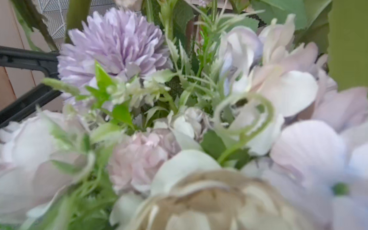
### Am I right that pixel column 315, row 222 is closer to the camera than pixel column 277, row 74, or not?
yes

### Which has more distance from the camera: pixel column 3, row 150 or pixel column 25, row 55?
pixel column 25, row 55

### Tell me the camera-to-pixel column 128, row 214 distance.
6.7cm

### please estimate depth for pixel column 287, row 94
7.2cm

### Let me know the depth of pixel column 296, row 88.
7.2cm

